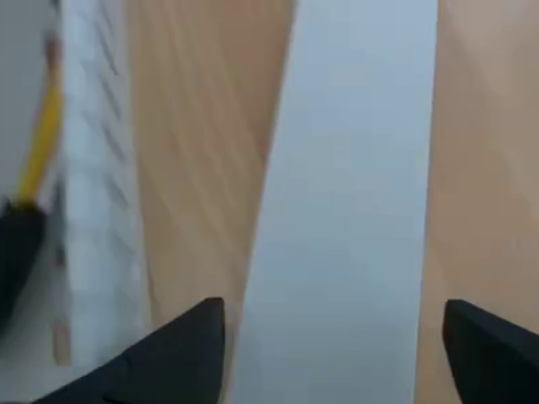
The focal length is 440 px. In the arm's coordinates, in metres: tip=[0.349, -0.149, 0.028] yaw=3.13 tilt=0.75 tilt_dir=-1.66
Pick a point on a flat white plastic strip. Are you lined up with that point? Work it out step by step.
Flat white plastic strip: pixel (346, 216)
Going straight down, the gripper lands at: (318, 338)
Offset right in the image ≈ 0.011 m
Offset up in the image ≈ 0.040 m
Image right, in the arm's axes = (cos(yaw), sin(yaw)) = (cos(3.13), sin(3.13)) = (-1.000, 0.012)
Image up, in the arm's axes = (-sin(yaw), cos(yaw)) = (-0.012, -1.000)
Move = offset right * image right + offset up * image up = 0.011 * (-1.000, 0.012) + 0.040 * (-0.012, -1.000) = (-0.011, -0.040) m
Target = tip + move = (0.349, -0.149) + (-0.011, -0.040) = (0.338, -0.189) m
Distance to move = sqrt((-0.011)^2 + (-0.040)^2) = 0.041 m
Lined up (within 0.02 m)? 0.041 >= 0.02, so no
